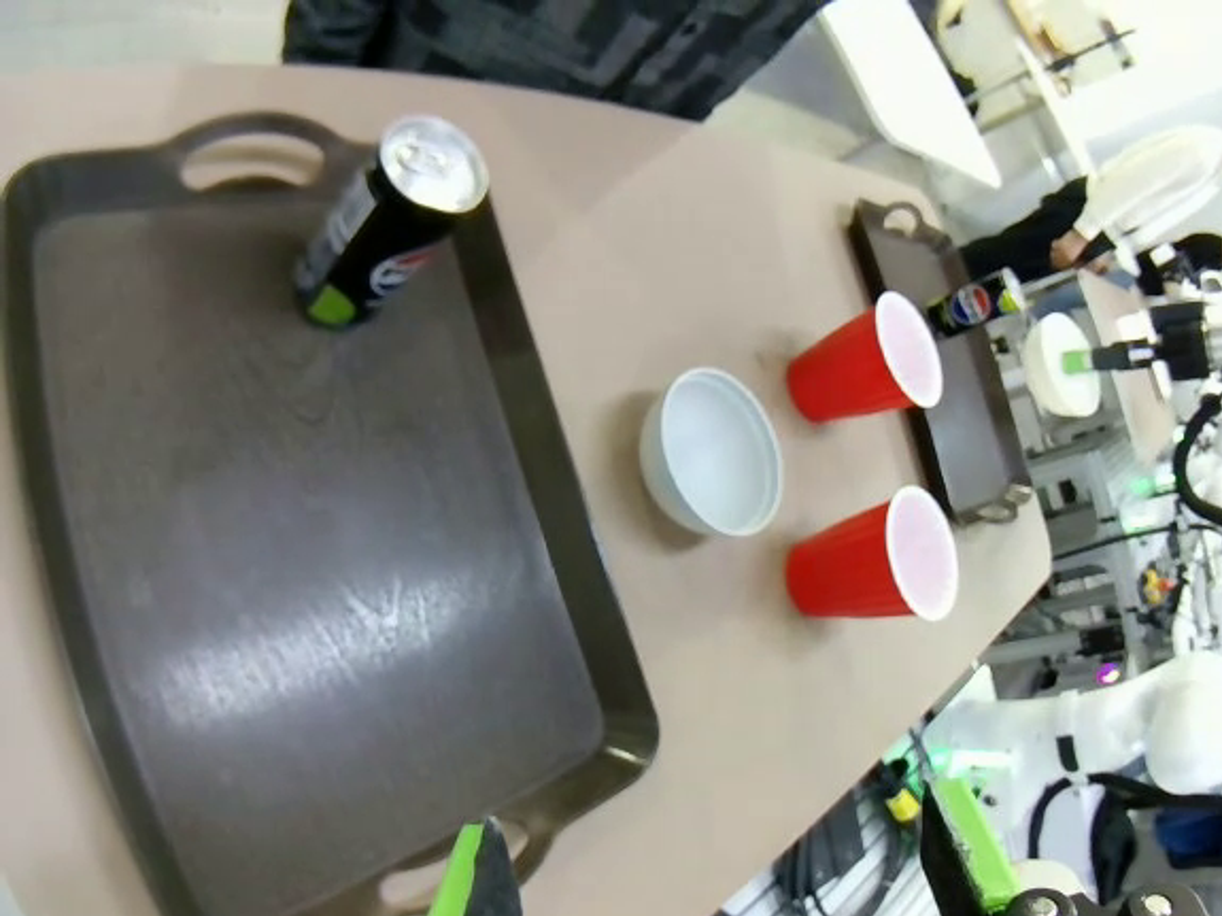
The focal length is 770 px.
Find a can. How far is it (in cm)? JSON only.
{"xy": [421, 179], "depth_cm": 29.8}
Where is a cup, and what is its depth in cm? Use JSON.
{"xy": [885, 562], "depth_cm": 50.7}
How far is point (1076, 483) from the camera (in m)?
2.961
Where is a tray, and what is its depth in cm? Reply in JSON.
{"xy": [336, 611], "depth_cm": 36.1}
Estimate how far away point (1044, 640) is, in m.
3.417
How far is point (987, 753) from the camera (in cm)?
102.3
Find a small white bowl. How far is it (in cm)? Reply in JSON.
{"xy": [710, 447], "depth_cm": 55.7}
